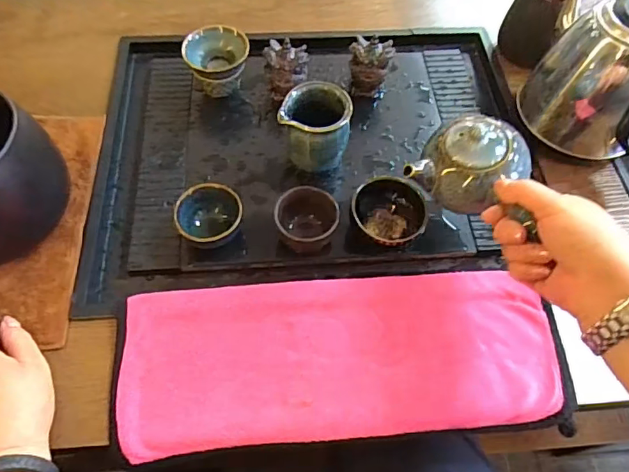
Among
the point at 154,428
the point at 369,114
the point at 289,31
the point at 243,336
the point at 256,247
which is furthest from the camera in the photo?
the point at 289,31

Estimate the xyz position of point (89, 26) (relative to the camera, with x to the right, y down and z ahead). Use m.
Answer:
(-0.301, -0.281, 0.655)

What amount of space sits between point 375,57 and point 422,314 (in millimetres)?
292

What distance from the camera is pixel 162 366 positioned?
41.3 centimetres

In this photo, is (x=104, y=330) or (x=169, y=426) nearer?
(x=169, y=426)

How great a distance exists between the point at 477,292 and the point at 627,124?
0.749 ft

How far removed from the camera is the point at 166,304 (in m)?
0.440

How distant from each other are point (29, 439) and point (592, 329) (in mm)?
395

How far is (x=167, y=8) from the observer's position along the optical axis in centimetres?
67.9

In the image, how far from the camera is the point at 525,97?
56.0cm

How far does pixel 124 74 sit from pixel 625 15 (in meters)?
0.547

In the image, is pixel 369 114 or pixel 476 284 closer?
pixel 476 284

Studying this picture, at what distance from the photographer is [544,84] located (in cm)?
53.4

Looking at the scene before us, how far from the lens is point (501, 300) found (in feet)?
1.499

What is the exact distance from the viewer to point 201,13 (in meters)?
0.668

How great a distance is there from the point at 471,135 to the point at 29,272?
0.416 metres

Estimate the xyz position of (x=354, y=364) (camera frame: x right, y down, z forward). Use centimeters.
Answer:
(3.4, 10.9, 41.8)

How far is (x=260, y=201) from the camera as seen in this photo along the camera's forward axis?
20.30 inches

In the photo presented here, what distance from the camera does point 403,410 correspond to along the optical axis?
0.406 m

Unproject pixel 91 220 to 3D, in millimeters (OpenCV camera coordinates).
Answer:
(-224, -16, 493)

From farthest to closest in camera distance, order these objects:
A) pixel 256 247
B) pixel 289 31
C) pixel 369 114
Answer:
pixel 289 31 → pixel 369 114 → pixel 256 247

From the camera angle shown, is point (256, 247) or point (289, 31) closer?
point (256, 247)

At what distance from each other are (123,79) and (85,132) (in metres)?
0.094
